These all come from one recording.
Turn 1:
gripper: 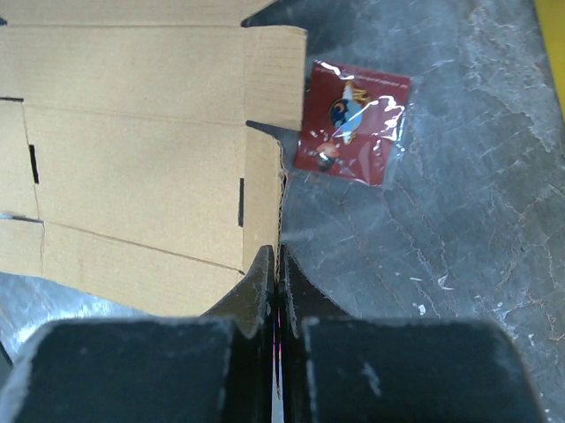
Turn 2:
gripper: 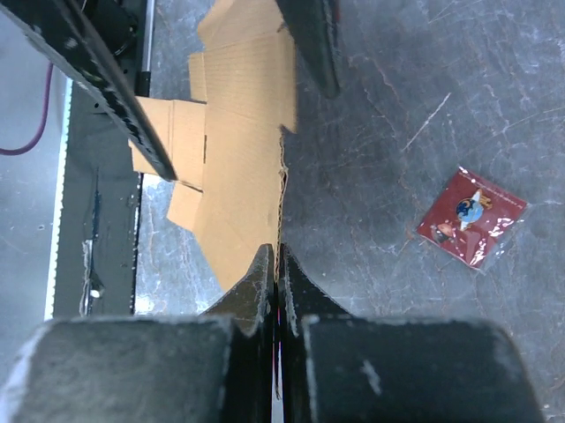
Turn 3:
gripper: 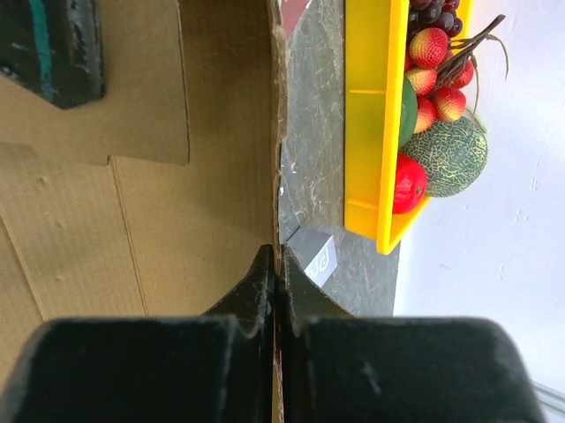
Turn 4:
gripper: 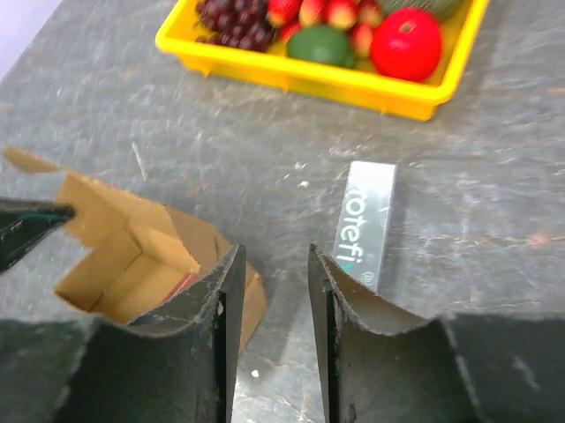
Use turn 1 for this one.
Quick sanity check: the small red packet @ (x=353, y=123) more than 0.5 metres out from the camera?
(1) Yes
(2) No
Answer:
2
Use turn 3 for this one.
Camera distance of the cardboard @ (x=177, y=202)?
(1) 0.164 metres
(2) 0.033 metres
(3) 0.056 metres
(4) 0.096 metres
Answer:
1
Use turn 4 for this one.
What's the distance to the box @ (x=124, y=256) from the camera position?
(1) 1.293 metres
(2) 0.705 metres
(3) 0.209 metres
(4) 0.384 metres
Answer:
4
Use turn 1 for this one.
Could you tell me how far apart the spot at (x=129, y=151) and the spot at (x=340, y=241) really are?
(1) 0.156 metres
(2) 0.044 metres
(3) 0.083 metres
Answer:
1
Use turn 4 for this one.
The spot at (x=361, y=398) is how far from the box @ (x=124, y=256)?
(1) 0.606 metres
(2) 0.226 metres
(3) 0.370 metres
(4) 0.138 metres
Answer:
3
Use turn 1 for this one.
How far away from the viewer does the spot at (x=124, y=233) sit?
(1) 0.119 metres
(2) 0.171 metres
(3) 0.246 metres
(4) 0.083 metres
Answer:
3
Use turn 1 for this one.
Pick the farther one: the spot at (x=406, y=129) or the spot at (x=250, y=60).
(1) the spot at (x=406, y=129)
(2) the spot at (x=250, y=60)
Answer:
1
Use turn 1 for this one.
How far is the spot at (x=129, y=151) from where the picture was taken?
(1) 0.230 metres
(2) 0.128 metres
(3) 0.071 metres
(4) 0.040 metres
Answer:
1
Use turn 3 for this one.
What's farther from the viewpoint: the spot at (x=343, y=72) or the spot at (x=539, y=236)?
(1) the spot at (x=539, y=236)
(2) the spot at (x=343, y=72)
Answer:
1
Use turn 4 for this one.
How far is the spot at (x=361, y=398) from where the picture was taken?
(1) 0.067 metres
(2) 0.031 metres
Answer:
1
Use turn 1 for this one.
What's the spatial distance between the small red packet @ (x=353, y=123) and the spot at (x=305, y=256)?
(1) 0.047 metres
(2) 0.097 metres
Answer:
2
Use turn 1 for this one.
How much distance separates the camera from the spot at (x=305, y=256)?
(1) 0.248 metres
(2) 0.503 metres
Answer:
1
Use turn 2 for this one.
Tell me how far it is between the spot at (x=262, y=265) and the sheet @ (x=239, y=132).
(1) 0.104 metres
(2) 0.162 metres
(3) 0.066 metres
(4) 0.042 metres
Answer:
2
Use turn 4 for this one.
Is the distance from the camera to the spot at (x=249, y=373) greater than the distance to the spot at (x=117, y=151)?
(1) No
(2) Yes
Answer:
1
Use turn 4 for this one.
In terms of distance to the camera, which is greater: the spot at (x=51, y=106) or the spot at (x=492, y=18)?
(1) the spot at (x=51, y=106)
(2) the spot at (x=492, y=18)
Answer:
1
